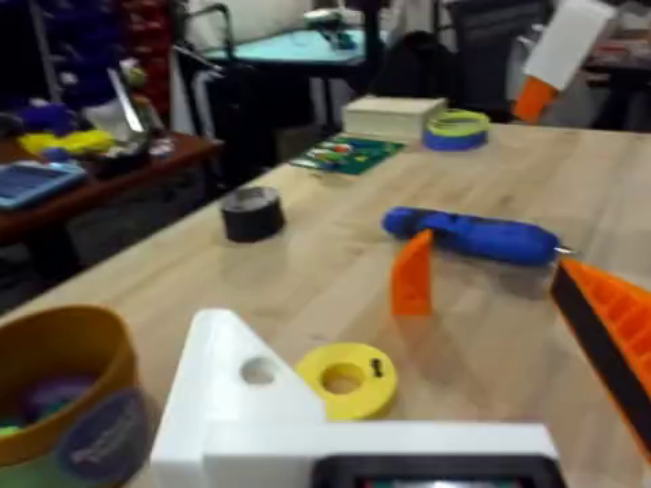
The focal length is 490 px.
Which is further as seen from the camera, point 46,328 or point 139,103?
point 139,103

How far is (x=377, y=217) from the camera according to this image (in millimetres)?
699

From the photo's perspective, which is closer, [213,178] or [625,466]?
[625,466]

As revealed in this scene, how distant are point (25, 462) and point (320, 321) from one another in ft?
0.918

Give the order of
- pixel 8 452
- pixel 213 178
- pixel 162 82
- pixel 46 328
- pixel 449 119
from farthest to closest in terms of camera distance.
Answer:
pixel 162 82, pixel 213 178, pixel 449 119, pixel 46 328, pixel 8 452

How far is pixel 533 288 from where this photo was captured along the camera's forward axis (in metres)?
0.514

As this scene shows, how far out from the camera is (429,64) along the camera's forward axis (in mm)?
1464

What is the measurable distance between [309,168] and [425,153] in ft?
0.690

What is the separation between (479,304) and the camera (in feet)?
1.645

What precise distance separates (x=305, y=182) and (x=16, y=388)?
0.546 metres

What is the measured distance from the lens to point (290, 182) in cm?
85.3

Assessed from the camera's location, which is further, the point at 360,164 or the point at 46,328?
the point at 360,164

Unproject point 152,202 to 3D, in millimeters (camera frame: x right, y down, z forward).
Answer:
(-1107, -265, 3154)

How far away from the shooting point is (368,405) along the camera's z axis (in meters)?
0.382

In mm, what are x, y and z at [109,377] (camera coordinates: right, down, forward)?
(-140, 87, 318)

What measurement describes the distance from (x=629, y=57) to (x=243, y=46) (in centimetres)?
169.7

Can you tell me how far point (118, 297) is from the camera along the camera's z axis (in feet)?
1.930

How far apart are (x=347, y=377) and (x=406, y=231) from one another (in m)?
0.243

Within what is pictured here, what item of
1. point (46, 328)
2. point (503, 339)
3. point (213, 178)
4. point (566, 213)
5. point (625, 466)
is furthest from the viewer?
point (213, 178)

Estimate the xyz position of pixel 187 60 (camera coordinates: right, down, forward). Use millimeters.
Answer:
(-630, -840, 2263)

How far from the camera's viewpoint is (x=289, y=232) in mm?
688

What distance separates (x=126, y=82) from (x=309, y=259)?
1.258 meters

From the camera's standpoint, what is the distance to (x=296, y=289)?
1.847 feet
